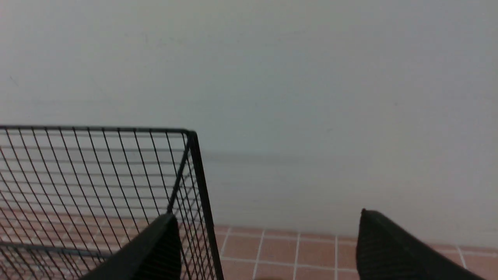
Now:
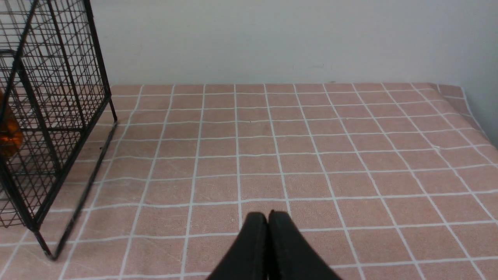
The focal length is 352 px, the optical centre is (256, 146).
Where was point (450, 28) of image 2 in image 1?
out of view
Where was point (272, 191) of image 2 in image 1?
out of view
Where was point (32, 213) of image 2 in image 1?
out of view
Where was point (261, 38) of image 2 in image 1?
[412, 196]
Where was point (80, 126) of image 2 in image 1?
out of view
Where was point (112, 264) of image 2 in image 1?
out of view
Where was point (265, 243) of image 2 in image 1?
on the gripper
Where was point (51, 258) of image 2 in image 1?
out of view
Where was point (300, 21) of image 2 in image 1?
[474, 181]
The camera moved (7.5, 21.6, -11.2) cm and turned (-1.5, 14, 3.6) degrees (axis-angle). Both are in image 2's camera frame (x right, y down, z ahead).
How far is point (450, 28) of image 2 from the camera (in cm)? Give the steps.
Same point in image 1: out of view, so can't triangulate
Depth ~ 58.0 cm
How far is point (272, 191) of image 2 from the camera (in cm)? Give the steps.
Same point in image 1: out of view, so can't triangulate
Depth ~ 38.1 cm
